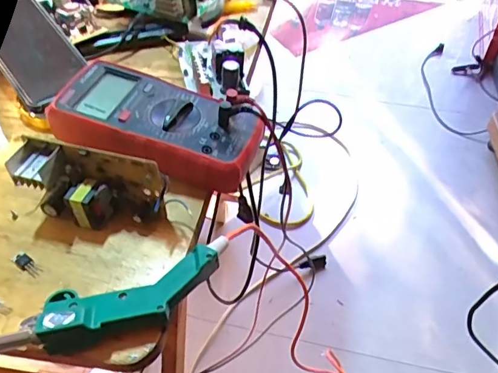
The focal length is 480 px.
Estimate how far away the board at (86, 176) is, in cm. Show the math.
Opposite edges: (6, 169), (164, 202)
Real size ≈ 13.0 cm
Size in pixels = √((164 - 6)² + (202 - 169)²) = 161 px
Depth = focal length × real size / size in pixels = 480 × 13.0 / 161 = 38.8 cm
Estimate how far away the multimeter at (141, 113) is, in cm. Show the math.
Opposite edges: (59, 91), (255, 158)
Real size ≈ 18.8 cm
Size in pixels = √((255 - 59)² + (158 - 91)²) = 207 px
Depth = focal length × real size / size in pixels = 480 × 18.8 / 207 = 43.6 cm
